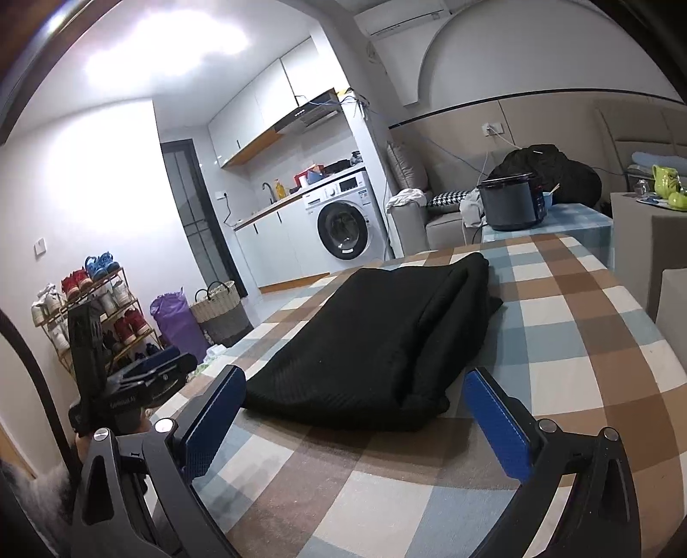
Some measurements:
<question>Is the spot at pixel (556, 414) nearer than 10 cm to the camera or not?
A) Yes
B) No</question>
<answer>B</answer>
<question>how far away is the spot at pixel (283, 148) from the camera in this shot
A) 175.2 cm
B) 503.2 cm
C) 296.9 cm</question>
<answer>C</answer>
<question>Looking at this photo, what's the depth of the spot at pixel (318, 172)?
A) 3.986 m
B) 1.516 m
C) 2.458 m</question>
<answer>C</answer>
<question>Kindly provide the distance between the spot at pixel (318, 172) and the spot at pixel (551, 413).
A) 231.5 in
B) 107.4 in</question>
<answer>B</answer>
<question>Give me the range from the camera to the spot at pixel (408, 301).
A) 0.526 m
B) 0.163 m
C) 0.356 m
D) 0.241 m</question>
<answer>C</answer>
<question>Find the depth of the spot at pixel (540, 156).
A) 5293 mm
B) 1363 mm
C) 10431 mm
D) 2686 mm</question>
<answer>B</answer>
